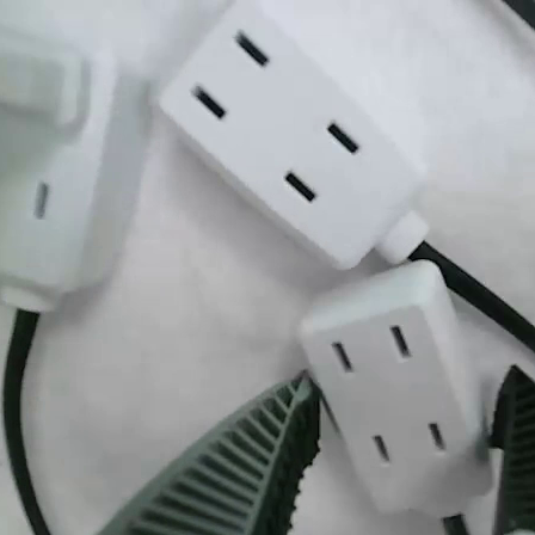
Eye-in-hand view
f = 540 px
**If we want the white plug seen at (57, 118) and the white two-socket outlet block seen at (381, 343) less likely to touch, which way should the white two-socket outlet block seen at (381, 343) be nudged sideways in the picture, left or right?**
right

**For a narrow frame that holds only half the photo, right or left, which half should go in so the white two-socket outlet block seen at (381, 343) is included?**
right

